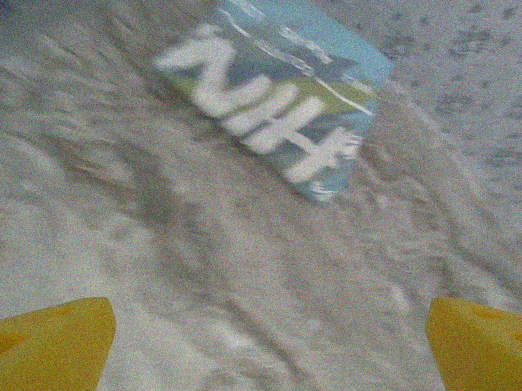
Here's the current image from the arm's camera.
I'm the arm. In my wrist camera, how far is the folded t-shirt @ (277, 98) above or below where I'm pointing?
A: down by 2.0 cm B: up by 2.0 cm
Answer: B: up by 2.0 cm
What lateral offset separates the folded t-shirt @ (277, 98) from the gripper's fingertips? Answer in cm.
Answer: Right by 0.9 cm.
